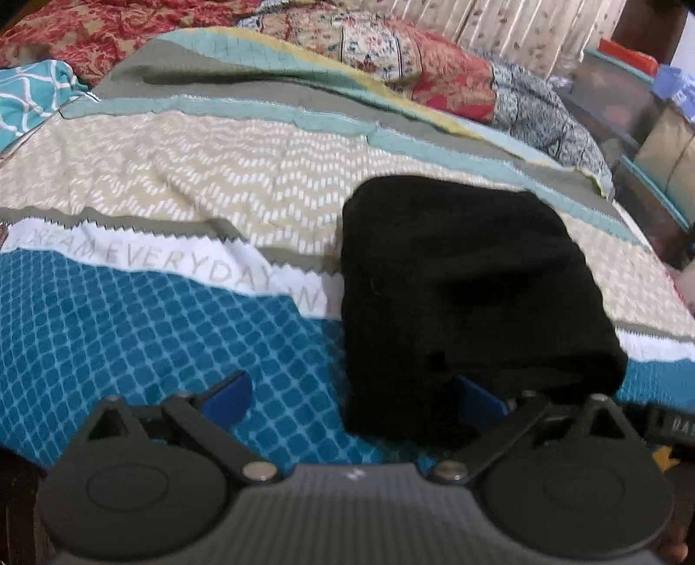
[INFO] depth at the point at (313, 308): 8.7 inches
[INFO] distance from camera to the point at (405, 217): 7.5 inches
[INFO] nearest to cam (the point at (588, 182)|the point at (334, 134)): The point at (334, 134)
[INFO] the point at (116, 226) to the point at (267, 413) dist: 7.7 inches
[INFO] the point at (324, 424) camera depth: 6.4 inches
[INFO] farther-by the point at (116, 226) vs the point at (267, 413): 1.8 inches
